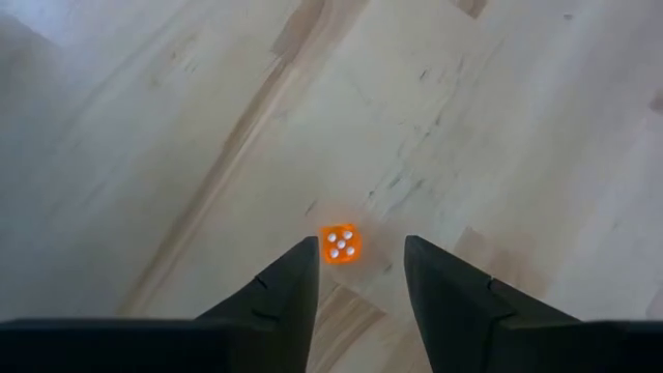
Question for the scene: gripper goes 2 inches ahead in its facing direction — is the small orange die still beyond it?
No.
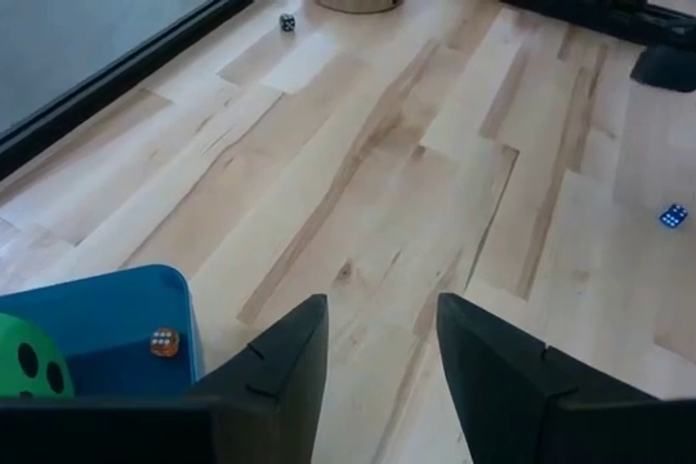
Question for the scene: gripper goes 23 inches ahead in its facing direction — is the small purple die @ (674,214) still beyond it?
No.
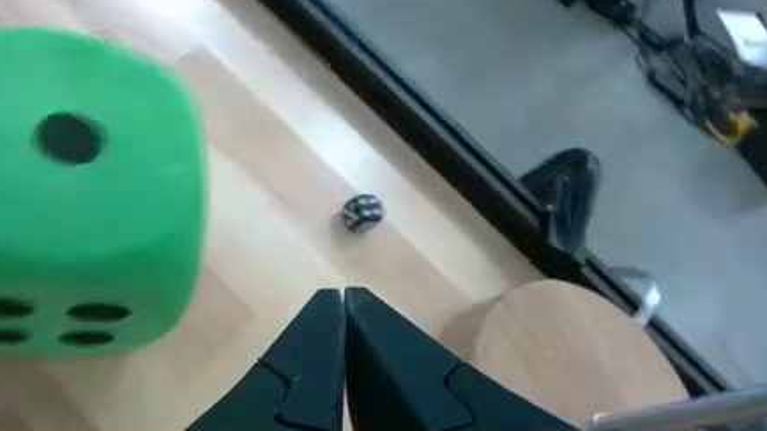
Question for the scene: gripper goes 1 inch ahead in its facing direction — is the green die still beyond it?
Yes.
